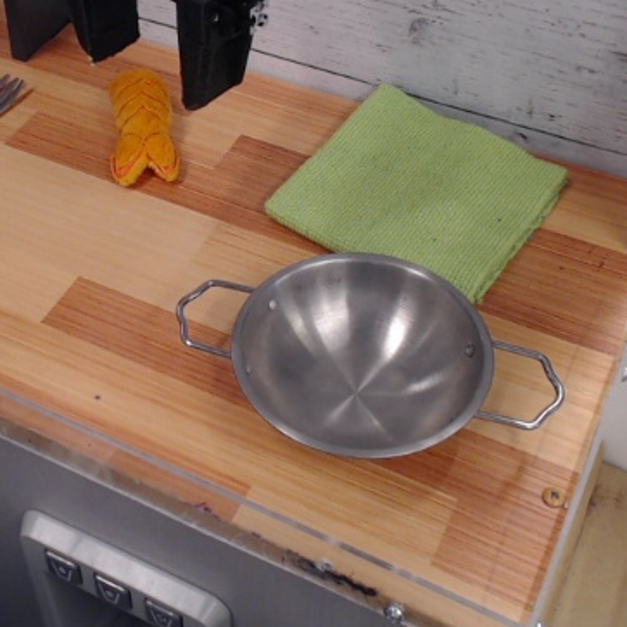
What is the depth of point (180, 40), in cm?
37.2
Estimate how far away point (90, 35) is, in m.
0.413
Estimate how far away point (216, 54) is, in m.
0.384
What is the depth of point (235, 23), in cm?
36.1
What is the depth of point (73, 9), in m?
0.409
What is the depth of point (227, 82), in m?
0.397
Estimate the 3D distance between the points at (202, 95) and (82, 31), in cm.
6.5
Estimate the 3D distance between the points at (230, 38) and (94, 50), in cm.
6.3
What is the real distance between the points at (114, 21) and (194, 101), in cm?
5.9
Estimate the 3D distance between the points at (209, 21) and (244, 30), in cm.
1.2
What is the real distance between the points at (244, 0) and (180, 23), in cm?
2.5
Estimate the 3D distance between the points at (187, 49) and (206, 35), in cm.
1.2
